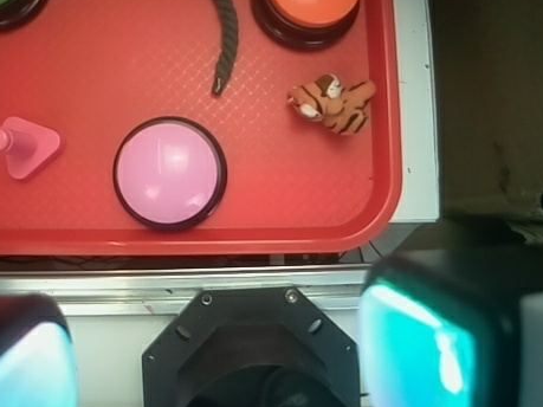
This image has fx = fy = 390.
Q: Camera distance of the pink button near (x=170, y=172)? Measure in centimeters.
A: 26.0 cm
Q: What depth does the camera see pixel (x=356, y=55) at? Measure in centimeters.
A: 32.0 cm
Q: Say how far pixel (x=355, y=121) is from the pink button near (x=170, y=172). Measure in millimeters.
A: 136 mm
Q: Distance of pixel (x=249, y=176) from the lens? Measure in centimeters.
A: 30.2 cm
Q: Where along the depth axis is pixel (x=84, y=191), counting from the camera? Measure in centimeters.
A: 28.2 cm
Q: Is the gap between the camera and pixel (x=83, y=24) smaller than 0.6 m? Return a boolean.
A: true
